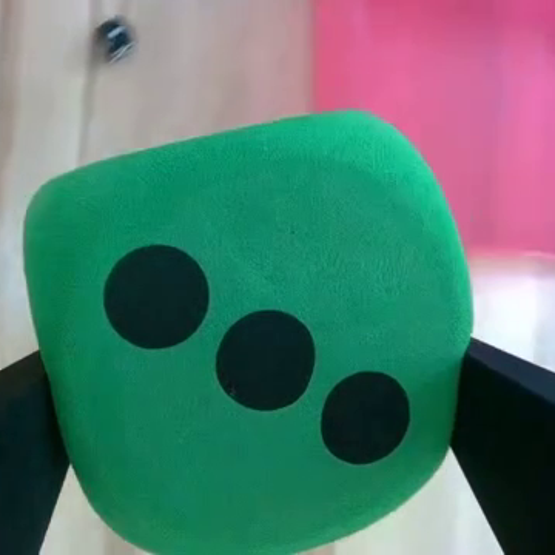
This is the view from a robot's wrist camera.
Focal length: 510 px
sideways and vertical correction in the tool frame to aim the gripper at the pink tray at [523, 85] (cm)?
17.2 right; 5.6 up

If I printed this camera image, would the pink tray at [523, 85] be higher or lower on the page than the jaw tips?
higher

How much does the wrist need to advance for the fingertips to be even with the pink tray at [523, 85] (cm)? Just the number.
23.0

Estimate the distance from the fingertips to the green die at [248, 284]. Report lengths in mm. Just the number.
32

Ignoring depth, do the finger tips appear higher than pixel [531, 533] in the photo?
yes

